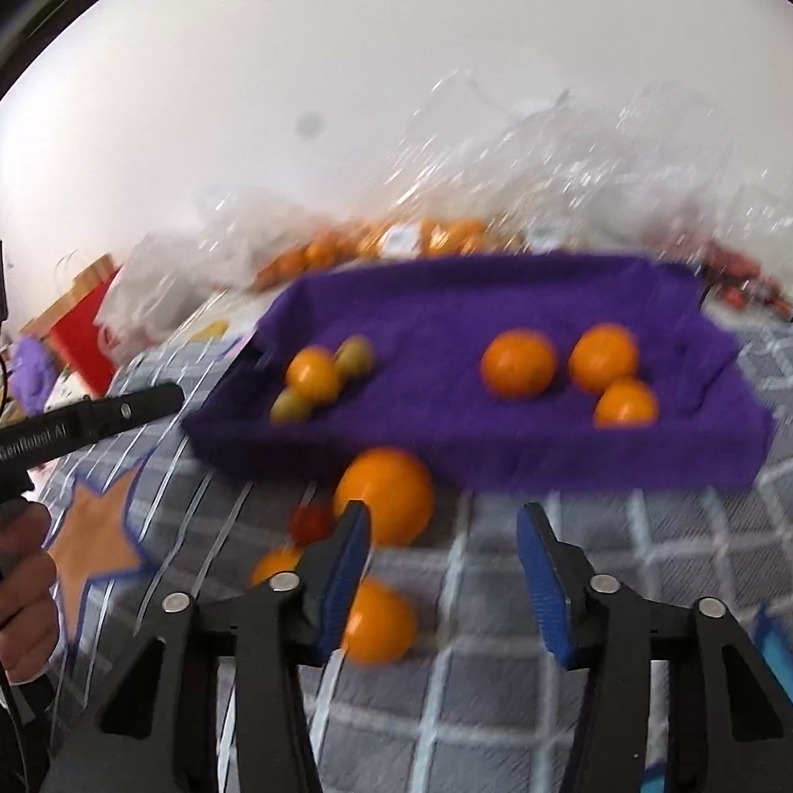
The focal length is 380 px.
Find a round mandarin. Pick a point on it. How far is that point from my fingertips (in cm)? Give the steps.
Where the fingertips would meet: at (446, 519), depth ≈ 12.9 cm
Round mandarin: at (518, 367), depth ≈ 20.1 cm
Forward = object depth − fingertip depth = 20.1 − 12.9 = 7.2 cm
Right of the fingertips ≈ 4.0 cm
Down from the fingertips ≈ -6.3 cm
Straight-line distance = √(forward² + right² + down²) = √(7.2² + 4.0² + (-6.3)²) = 10.4 cm
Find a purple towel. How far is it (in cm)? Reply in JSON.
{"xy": [430, 318], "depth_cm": 29.7}
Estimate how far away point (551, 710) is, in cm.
10.1
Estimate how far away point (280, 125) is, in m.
0.38
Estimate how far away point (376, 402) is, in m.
0.23
